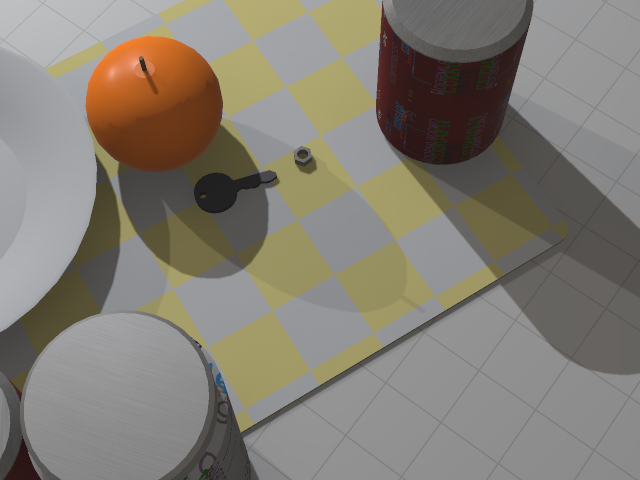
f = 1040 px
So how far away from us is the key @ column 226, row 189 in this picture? 23.1 inches.
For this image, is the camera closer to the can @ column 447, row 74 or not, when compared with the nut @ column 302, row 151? Yes.
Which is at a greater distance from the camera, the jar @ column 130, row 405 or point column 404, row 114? Point column 404, row 114.
